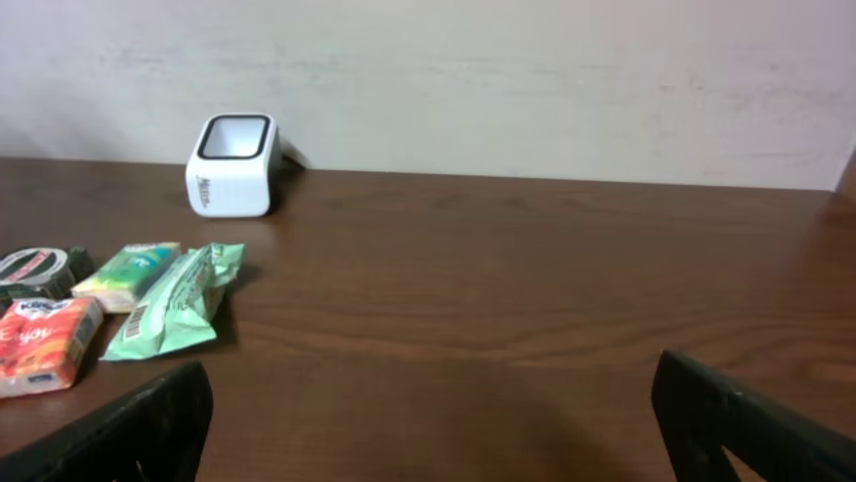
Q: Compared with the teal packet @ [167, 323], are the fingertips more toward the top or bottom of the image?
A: bottom
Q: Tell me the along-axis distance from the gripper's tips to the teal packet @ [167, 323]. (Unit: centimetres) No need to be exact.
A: 17cm
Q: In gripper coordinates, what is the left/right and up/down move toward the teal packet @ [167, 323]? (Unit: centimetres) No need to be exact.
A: left 18cm, then down 11cm
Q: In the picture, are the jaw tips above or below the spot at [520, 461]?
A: above
